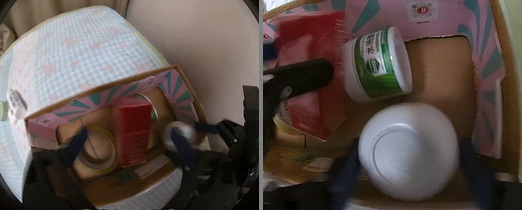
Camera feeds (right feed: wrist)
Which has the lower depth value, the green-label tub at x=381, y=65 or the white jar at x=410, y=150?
The white jar.
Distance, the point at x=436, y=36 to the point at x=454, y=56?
About 33 millimeters.
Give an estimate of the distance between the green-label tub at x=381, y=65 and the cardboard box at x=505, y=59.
About 96 millimeters.
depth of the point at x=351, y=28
About 189 millimeters.
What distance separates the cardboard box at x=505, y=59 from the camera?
About 98 millimeters.
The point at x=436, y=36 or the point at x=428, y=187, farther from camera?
The point at x=436, y=36.
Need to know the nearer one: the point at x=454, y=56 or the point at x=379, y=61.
The point at x=379, y=61.
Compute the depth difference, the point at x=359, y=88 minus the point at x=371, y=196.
About 54 millimeters.
